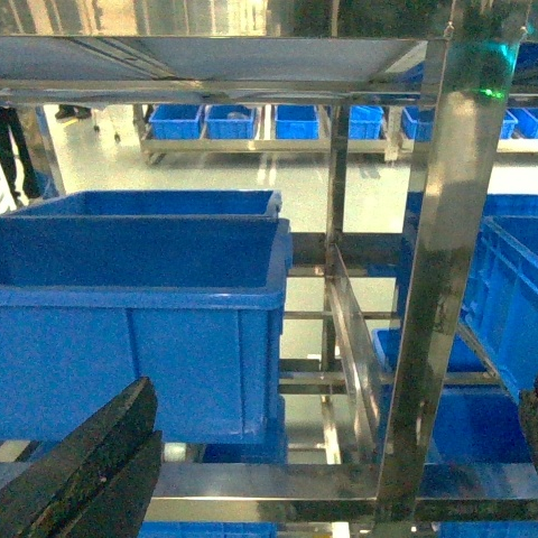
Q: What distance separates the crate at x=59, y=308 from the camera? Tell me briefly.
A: 40.2 centimetres, roughly.
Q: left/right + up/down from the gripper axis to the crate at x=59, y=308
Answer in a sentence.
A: It's 22.6 centimetres to the left and 15.6 centimetres down.
